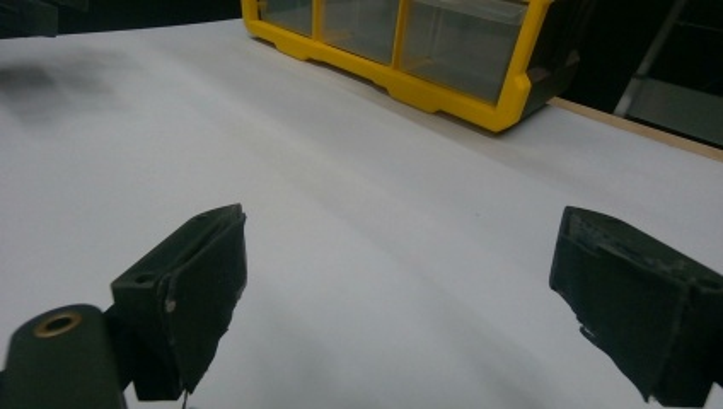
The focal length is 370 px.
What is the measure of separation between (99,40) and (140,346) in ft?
1.785

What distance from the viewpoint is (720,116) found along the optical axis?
1626mm

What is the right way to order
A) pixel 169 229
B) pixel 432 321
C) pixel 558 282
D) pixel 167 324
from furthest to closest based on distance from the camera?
pixel 169 229, pixel 432 321, pixel 558 282, pixel 167 324

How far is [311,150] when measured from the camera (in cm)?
28.6

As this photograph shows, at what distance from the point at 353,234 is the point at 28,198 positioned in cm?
19.6

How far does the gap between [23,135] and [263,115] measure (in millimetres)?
176

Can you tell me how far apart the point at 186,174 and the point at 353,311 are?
15.4 centimetres

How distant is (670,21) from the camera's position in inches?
63.53

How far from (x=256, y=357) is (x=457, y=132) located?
257mm

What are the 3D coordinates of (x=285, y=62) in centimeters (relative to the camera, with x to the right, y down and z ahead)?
(-9.1, -17.1, 44.5)

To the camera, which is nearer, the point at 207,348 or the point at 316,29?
the point at 207,348

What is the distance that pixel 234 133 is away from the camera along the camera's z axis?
11.77 inches

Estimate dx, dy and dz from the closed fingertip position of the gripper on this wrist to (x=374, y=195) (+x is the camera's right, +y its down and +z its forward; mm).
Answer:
(0, -12, 135)

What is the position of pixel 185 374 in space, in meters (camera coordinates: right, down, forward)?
(-0.032, 0.031, 0.066)

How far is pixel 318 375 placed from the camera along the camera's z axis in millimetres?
148

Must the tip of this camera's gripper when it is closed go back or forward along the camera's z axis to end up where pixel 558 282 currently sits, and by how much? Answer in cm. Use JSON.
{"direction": "back", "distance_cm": 2.0}

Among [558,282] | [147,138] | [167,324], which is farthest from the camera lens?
[147,138]

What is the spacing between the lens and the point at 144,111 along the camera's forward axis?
1.039 ft

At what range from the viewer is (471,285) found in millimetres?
192

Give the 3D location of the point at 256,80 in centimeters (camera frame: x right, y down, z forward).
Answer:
(-11.1, -13.1, 39.3)

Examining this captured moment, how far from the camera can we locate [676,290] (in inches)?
2.45

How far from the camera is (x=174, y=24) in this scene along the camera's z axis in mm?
563

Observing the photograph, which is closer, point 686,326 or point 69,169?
point 686,326

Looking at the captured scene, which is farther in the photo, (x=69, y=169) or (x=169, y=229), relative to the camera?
(x=69, y=169)

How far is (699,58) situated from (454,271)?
7.030 ft

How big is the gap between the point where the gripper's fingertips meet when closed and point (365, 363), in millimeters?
73

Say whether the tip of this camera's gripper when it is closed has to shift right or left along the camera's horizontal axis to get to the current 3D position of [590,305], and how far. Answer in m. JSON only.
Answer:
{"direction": "right", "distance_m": 0.042}
